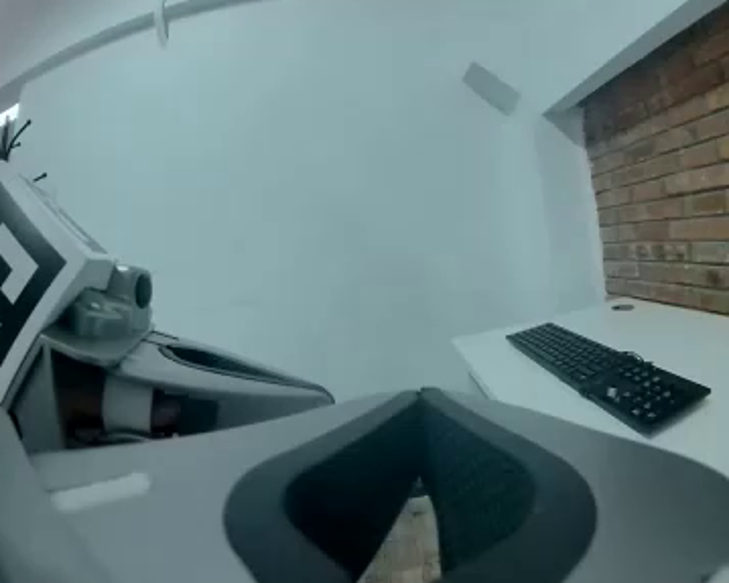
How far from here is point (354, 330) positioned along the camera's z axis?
1.08 metres

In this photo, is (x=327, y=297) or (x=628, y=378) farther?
(x=327, y=297)

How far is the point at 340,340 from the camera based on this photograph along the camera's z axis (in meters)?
1.09

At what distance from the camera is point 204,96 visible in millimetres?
1015

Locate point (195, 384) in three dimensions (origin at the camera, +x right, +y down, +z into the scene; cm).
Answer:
(-6.7, 3.8, 11.9)

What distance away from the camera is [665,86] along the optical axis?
0.43 meters

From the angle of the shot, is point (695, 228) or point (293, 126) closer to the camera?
point (695, 228)

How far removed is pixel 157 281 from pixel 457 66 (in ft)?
4.61

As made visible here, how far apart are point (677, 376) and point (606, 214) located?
0.71 meters

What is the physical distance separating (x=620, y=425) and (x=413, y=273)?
0.79 m

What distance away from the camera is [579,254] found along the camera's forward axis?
870 millimetres

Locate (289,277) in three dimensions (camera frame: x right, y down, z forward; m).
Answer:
(-0.260, -0.046, 1.075)

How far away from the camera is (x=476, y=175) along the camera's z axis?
3.223ft

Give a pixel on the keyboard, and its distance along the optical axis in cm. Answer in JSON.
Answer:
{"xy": [608, 368], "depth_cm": 40.1}

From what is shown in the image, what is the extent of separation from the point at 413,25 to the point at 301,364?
1.36m

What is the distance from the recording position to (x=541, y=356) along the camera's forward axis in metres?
0.53

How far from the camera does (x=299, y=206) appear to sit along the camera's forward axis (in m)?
1.04

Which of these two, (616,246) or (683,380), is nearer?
(683,380)
